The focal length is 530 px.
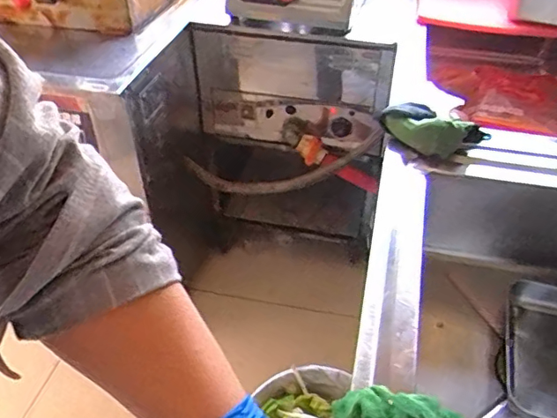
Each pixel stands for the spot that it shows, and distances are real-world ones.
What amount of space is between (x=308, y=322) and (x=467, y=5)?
1.108 meters

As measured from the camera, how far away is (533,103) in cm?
137.9

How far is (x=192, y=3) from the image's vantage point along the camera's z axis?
1.618 metres

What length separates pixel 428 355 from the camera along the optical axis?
0.860 metres

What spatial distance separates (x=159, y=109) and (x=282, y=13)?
1.314 ft

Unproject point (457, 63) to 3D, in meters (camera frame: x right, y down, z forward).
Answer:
(0.595, -0.484, 1.754)

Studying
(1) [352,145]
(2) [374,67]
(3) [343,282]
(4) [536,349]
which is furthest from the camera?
(3) [343,282]

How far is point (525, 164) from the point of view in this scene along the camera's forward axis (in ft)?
3.038

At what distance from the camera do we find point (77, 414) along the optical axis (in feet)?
4.499

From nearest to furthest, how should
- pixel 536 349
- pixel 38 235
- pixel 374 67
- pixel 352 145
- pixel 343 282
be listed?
pixel 38 235 < pixel 536 349 < pixel 374 67 < pixel 352 145 < pixel 343 282

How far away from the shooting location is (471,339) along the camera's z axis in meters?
0.866

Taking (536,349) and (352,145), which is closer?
(536,349)

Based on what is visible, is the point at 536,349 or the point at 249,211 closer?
the point at 536,349

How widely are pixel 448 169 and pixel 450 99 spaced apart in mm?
453

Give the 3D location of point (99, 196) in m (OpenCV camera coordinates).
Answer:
(-0.100, -0.007, 0.301)

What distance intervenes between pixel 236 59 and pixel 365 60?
0.378 m

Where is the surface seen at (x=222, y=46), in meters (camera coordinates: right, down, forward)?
(-0.155, -0.453, 1.495)

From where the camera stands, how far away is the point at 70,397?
4.540 ft

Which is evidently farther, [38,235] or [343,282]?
[343,282]

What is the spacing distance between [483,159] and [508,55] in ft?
2.949

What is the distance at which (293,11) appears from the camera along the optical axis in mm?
1334

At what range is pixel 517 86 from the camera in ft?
4.985

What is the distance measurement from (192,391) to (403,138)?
2.518ft
